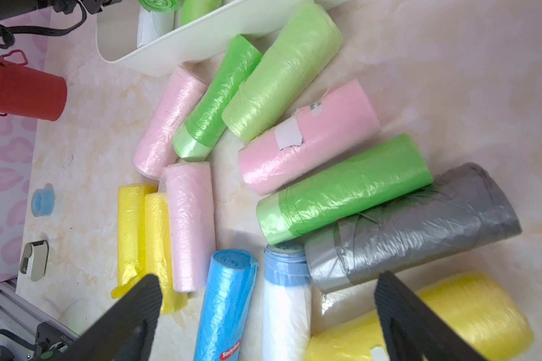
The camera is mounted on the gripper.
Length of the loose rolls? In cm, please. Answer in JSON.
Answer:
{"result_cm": 14.5}
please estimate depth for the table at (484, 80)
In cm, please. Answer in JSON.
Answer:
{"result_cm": 19.9}
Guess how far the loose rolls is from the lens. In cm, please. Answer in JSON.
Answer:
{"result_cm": 20.3}
